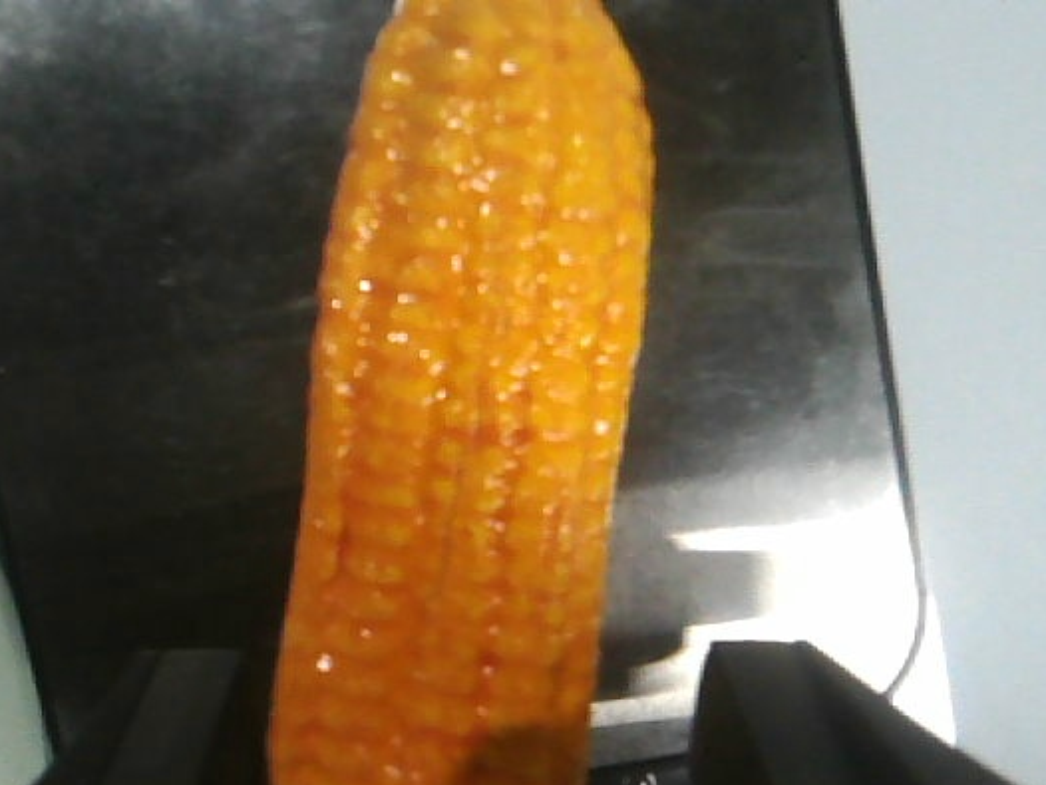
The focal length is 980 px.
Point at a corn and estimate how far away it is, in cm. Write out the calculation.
Pixel: (482, 326)
Edge pixels: (306, 462), (610, 497)
Size in the image = √((610 - 306)² + (497 - 462)²) = 306 px
True size ≈ 3.5 cm
Depth = focal length × true size / size in the image = 980 × 3.5 / 306 = 11.2 cm
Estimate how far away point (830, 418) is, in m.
0.14
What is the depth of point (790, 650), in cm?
11.0
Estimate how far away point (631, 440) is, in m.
0.14
